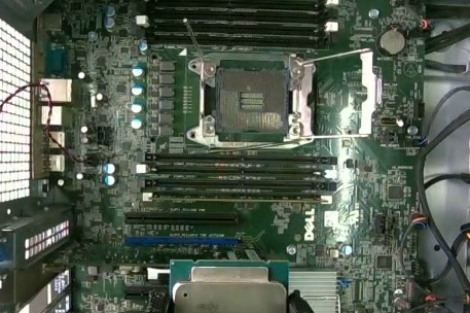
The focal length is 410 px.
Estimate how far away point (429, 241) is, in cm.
35.1
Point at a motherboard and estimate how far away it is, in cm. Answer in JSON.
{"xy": [240, 125], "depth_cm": 33.1}
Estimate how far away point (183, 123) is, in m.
0.333
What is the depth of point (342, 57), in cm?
33.4
